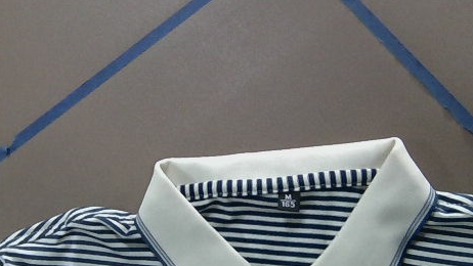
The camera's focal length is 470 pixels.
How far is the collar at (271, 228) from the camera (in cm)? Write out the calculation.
Physical span ≈ 18.1 cm
Edge pixels: (145, 240), (429, 214)
Apparent span = sqrt((429 - 145)^2 + (240 - 214)^2) = 285 px
Distance = focal length * physical span / apparent span = 470 * 18.1 / 285 = 29.8 cm
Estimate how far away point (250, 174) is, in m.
0.314
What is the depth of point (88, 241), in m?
0.325
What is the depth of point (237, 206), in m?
0.313
